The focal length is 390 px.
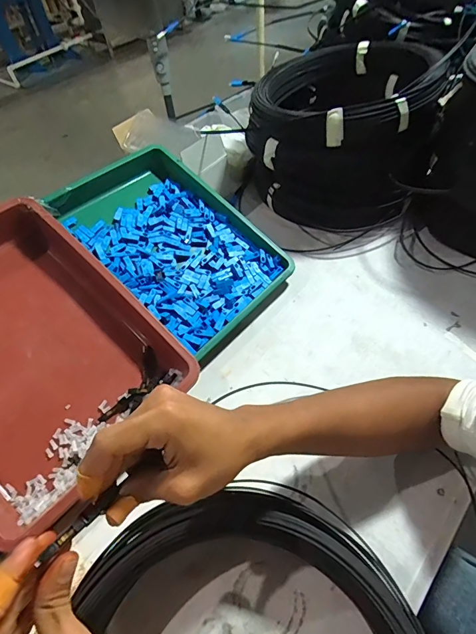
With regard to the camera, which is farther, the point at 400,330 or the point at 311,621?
the point at 400,330

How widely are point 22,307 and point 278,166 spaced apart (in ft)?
1.431

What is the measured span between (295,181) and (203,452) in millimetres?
504

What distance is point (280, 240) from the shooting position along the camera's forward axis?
0.700 metres

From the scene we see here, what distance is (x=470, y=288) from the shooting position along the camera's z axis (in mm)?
560

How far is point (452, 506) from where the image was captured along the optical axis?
0.387 metres

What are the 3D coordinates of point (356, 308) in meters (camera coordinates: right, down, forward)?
(0.172, -0.012, 0.563)

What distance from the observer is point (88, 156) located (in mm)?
2268

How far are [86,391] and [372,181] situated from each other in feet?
1.682

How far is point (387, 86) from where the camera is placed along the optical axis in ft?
2.337

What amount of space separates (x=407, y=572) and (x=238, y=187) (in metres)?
0.667

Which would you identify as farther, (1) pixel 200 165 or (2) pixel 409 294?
(1) pixel 200 165

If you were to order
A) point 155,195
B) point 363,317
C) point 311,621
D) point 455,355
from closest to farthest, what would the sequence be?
point 311,621 < point 455,355 < point 363,317 < point 155,195

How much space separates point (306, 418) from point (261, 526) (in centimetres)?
10.2

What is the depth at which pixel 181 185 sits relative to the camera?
64.2cm

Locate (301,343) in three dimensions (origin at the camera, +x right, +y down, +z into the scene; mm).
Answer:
(87, 37, 535)

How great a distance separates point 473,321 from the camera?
1.722 feet

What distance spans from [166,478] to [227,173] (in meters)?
0.613

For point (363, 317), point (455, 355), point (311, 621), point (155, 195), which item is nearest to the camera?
point (311, 621)

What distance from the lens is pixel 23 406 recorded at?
46.4cm

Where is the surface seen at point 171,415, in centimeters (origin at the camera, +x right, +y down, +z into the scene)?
(-4.5, 6.6, 26.0)

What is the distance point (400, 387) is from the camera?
0.373 metres

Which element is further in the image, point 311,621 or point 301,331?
point 301,331
